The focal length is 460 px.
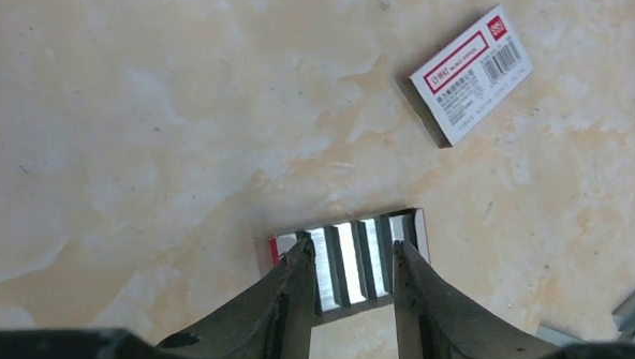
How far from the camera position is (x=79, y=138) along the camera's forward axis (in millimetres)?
171

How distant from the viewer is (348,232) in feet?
0.647

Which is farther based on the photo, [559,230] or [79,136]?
[559,230]

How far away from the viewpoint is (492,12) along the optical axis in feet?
0.734

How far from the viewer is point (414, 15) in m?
0.223

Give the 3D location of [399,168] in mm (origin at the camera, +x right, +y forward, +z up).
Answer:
(39, 216, 5)

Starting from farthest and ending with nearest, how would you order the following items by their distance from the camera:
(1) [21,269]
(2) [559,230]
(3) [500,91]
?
1. (2) [559,230]
2. (3) [500,91]
3. (1) [21,269]

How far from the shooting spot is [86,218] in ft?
0.560

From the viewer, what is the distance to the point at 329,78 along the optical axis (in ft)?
0.676

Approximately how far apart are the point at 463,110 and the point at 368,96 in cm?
4.7

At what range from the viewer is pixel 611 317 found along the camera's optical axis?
0.263 metres

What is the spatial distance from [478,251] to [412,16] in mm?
121

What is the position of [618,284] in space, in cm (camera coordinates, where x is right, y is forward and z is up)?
(18.4, 26.6, -6.4)

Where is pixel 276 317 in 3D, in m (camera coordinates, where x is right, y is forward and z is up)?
(-0.008, 0.087, -0.026)

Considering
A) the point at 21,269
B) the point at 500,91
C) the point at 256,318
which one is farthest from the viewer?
the point at 500,91

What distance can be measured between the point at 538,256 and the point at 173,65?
206mm

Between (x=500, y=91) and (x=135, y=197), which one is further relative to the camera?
(x=500, y=91)

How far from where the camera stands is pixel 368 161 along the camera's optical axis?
211 millimetres

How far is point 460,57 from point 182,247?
0.491ft

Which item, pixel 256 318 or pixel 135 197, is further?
pixel 135 197

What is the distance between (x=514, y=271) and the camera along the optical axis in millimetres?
238

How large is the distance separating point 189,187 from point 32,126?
55 millimetres

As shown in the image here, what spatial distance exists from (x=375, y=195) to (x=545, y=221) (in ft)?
0.351
